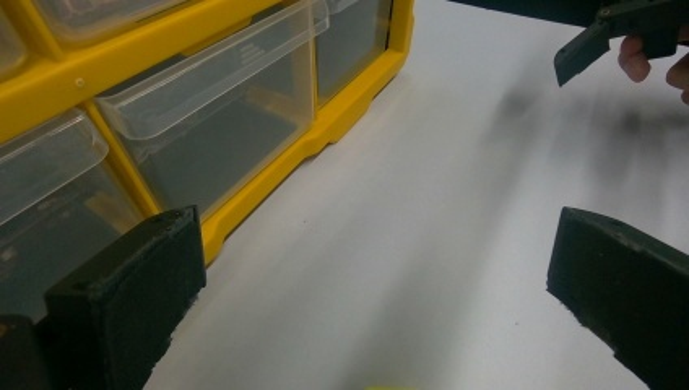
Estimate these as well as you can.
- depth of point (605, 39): 235 millimetres
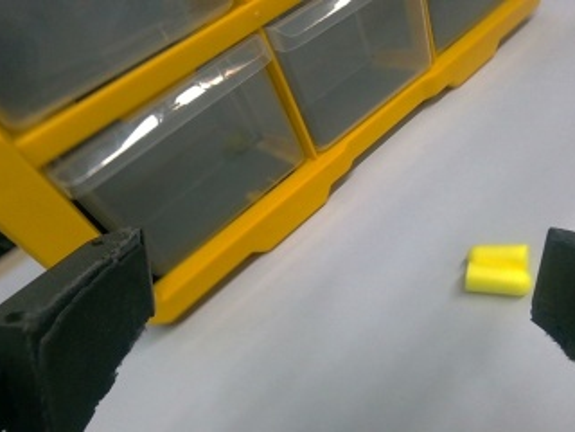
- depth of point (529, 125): 230 millimetres
